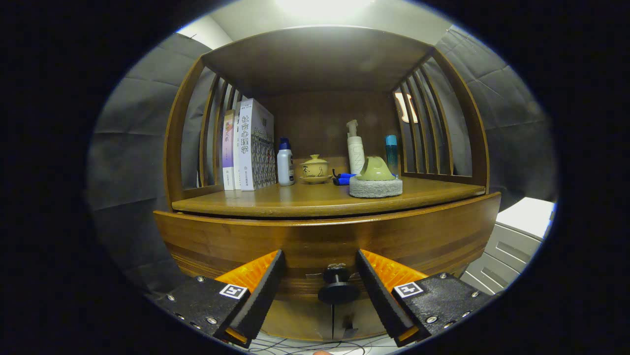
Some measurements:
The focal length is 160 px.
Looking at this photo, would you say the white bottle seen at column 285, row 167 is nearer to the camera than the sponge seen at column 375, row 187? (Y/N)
N

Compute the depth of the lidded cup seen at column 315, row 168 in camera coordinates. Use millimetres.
401

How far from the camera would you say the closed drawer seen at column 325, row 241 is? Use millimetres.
144

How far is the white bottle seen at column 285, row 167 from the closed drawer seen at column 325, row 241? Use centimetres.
29.1

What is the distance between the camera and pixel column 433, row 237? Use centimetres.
14.1

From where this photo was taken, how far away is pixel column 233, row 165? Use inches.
13.8

